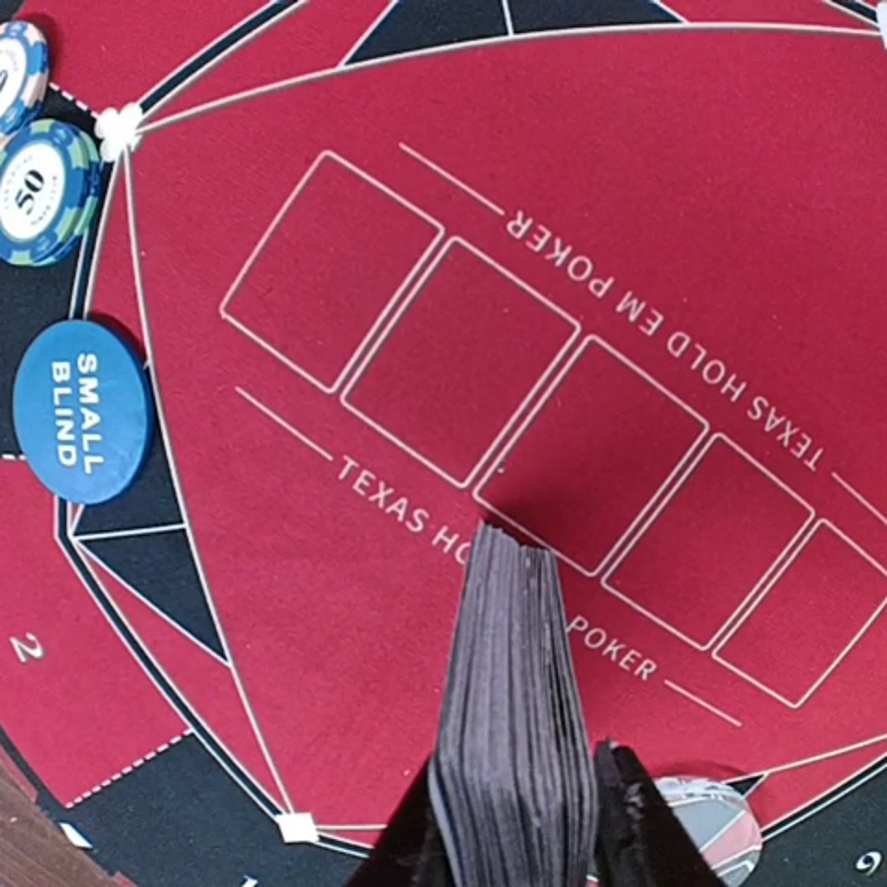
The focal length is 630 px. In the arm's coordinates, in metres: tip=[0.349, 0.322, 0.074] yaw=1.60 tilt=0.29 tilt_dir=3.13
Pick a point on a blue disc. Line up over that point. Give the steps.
Blue disc: pixel (80, 388)
Going straight down, the gripper lands at: (532, 773)
Gap right in the image ≈ -0.114 m
Gap up in the image ≈ 0.062 m
Image right, in the arm's axes = (cos(yaw), sin(yaw)) = (cos(1.60), sin(1.60)) = (-0.029, 1.000)
Image up, in the arm's axes = (-sin(yaw), cos(yaw)) = (-1.000, -0.029)
Move = gap right * image right + gap up * image up = -0.114 * (-0.029, 1.000) + 0.062 * (-1.000, -0.029) = (-0.059, -0.116) m
New position = tip + move = (0.349, 0.322) + (-0.059, -0.116) = (0.290, 0.206) m
Distance to move = sqrt((-0.059)^2 + (-0.116)^2) = 0.130 m
Lined up already (within 0.02 m)? 0.130 >= 0.02, so no
